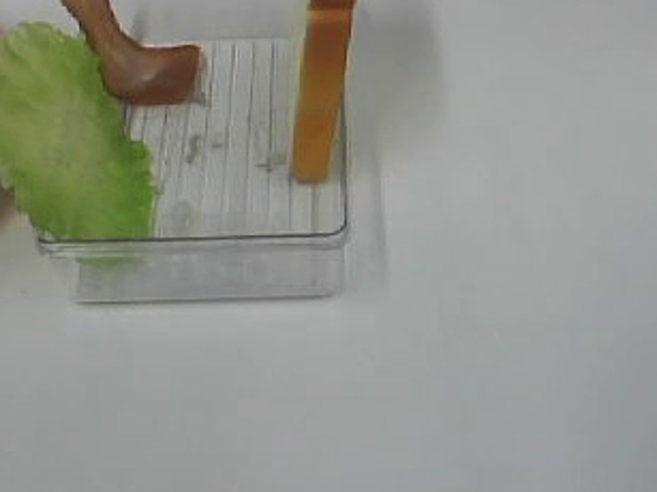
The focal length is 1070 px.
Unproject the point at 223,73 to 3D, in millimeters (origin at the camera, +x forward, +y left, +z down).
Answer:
(563, 56, -92)

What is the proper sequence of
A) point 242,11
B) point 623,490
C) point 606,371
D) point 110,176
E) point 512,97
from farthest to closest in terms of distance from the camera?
point 242,11, point 512,97, point 110,176, point 606,371, point 623,490

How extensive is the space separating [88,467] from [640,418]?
0.219 metres

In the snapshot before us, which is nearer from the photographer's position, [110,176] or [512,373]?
[512,373]

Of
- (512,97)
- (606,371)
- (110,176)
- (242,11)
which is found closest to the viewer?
(606,371)

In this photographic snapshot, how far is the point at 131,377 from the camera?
1.495ft

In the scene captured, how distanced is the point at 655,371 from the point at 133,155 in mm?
257

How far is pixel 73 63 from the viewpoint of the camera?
49.0 cm

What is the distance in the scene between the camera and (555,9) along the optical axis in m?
0.582

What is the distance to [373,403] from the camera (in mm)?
446

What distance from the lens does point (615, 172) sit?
0.513m

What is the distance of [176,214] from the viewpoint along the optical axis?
0.506 m

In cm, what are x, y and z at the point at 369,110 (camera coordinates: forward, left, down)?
(54.2, -2.1, -6.9)

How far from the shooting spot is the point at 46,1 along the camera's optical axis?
0.599 metres

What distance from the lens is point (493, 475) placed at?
0.427m

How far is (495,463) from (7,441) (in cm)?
19.4

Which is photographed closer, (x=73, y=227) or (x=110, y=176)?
(x=73, y=227)

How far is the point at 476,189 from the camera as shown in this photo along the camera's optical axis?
0.509m

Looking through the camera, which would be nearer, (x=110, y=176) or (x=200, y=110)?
(x=110, y=176)

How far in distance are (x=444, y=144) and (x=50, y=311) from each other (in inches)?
7.98

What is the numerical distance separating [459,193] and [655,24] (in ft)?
0.531

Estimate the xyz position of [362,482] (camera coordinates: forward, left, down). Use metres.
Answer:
(0.427, -0.013, 0.090)

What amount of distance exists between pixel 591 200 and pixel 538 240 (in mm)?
36
